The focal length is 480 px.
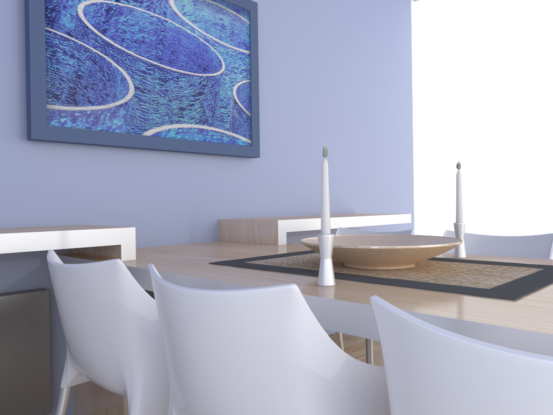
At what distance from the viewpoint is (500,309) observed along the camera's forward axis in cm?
88

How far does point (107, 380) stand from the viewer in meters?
1.25

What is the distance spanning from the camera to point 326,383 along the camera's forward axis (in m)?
0.80

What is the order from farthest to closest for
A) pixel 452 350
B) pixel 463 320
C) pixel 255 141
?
pixel 255 141, pixel 463 320, pixel 452 350

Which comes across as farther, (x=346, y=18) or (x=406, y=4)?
(x=406, y=4)

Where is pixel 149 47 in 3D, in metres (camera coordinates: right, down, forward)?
(-0.61, -0.77, 2.29)

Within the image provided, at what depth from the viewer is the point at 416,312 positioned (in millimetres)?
867

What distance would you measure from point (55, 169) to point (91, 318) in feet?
3.46

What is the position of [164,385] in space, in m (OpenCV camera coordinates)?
(-0.29, 0.46, 1.23)

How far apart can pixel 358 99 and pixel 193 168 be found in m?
1.63

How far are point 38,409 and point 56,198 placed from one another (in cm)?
86

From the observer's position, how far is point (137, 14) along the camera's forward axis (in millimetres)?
2247

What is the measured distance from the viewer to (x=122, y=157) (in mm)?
2262

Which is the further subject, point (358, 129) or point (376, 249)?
point (358, 129)

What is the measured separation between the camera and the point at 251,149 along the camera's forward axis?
275 centimetres

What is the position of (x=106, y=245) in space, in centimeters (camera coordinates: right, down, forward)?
(-61, 13, 172)

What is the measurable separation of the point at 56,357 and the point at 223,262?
971 millimetres

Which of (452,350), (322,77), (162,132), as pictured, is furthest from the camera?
(322,77)

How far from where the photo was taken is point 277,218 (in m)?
2.63

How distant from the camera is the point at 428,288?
3.55 feet

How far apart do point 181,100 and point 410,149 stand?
241cm

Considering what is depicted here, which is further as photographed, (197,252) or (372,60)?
(372,60)

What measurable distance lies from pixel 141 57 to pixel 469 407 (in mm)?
2149
